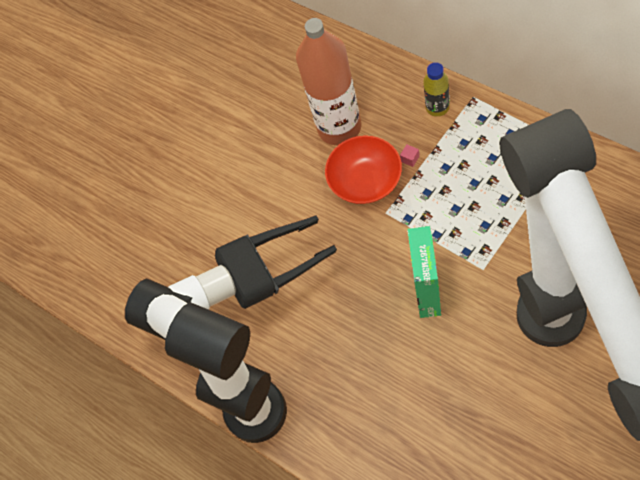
Query: Calculate the distance from the box @ x=424, y=271 to the bottle @ x=436, y=90. (in cm)
Result: 40 centimetres
Query: I'm checking: the bottle @ x=436, y=90 further than 70 centimetres from the camera?
Result: yes
Query: Report the depth value at the box @ x=424, y=271. (in cm)
Result: 140 centimetres
Query: Depth of the spot at pixel x=358, y=137 from the viewer? (in cm)
Result: 167 centimetres
Query: Please tell me the depth of the spot at pixel x=19, y=335 as seen from the camera. (in cm)
Result: 250 centimetres
Query: the camera and the spot at pixel x=406, y=175 less than 220 centimetres apart?
Result: yes
